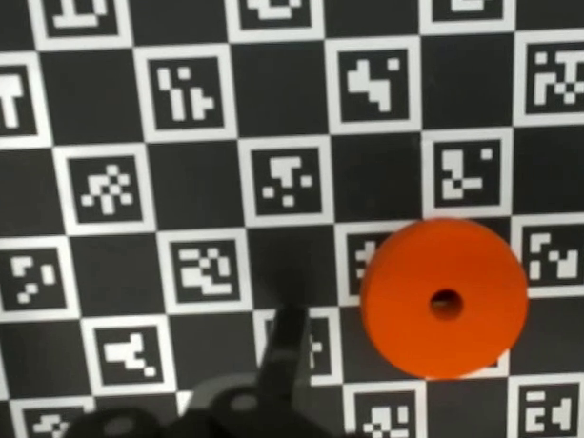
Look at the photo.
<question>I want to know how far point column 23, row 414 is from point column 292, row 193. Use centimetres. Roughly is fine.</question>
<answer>8 cm</answer>
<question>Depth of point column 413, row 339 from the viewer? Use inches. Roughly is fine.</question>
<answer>6 in</answer>
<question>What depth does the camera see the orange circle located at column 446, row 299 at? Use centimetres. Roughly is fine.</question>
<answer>15 cm</answer>
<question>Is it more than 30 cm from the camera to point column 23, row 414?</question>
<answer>no</answer>
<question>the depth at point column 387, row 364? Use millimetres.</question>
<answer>162 mm</answer>
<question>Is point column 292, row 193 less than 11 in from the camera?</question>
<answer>yes</answer>
